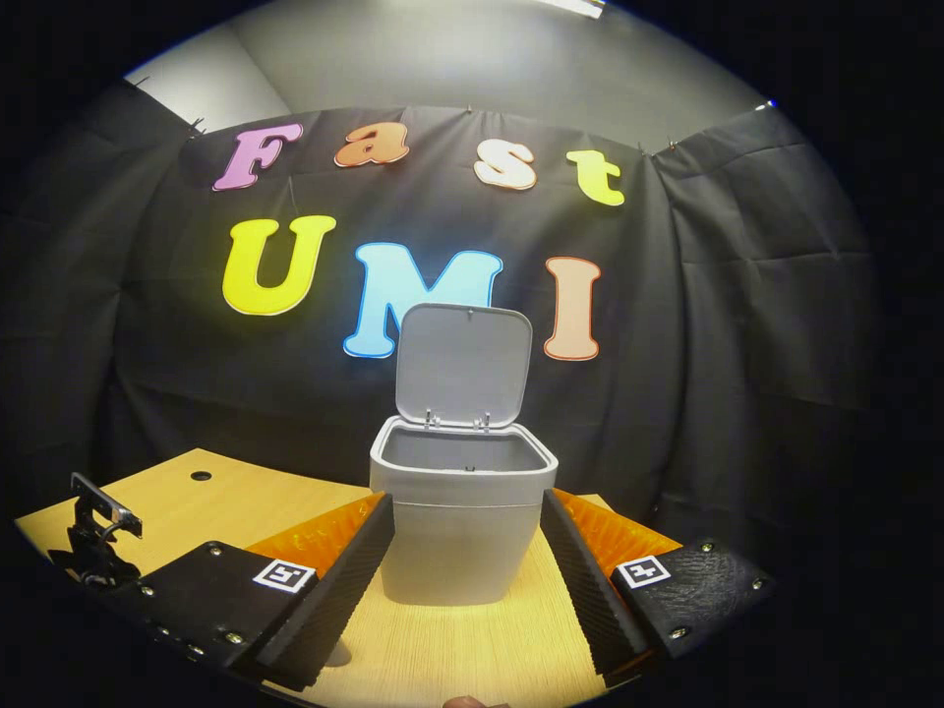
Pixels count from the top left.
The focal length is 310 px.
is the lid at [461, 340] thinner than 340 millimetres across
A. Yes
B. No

A

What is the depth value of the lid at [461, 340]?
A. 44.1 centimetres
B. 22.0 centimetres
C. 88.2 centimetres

A

